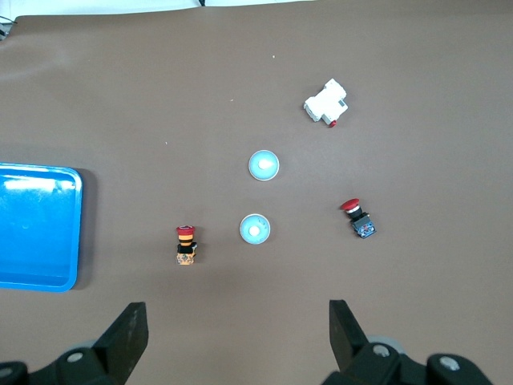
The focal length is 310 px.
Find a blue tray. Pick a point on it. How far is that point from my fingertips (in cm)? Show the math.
Where the fingertips would meet: pixel (237, 306), depth ≈ 16.4 cm
Blue tray: pixel (40, 196), depth ≈ 67.3 cm
Ahead = object depth - fingertip depth = 67.3 - 16.4 = 50.9 cm
Right of the fingertips ≈ -46.6 cm
Down from the fingertips ≈ -5.5 cm
Distance = √(ahead² + right² + down²) = √(50.9² + (-46.6)² + (-5.5)²) = 69.2 cm
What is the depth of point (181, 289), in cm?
67.0
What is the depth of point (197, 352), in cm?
67.2
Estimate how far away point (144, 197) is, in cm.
67.0
